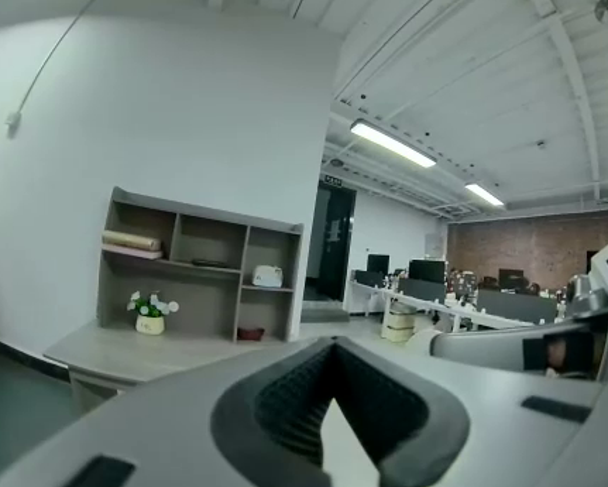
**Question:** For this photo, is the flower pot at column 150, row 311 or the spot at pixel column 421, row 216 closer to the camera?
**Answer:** flower pot at column 150, row 311

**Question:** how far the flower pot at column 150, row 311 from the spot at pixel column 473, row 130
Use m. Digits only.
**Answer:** 3.29

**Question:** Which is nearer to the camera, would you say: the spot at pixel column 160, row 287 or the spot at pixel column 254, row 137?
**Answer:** spot at pixel column 160, row 287

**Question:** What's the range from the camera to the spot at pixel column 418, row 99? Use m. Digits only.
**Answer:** 1.71

